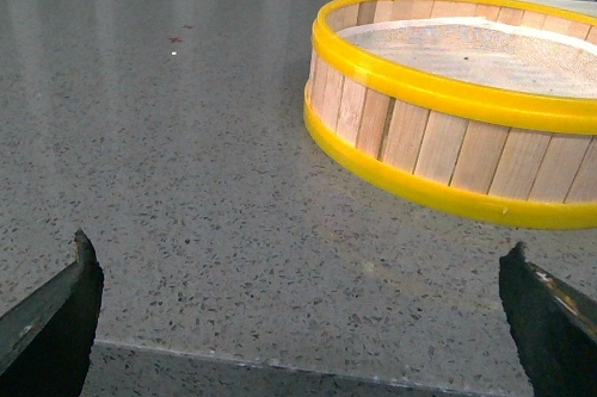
I'm aiming for the yellow-rimmed steamer basket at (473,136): left or right from here?
right
How much more must the gripper move forward for its fingers to be level with the yellow-rimmed steamer basket (metres)? Digits only.
0.118
